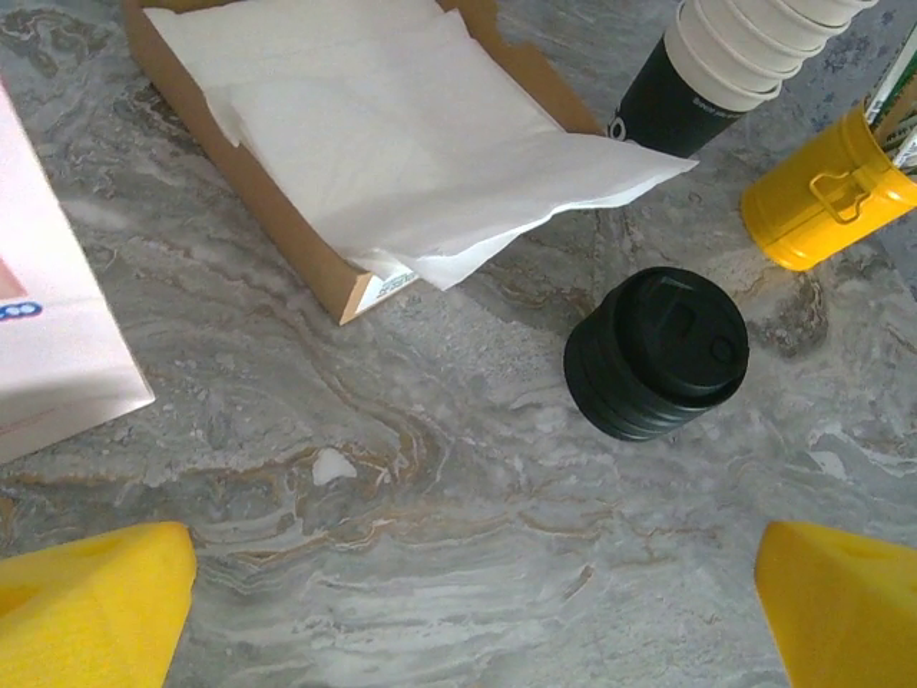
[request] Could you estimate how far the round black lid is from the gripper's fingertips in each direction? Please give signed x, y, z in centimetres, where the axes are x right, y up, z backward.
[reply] (12.0, 4.6, -22.5)
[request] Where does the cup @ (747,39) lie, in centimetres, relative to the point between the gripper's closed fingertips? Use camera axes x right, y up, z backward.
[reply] (16.6, 21.7, -23.8)
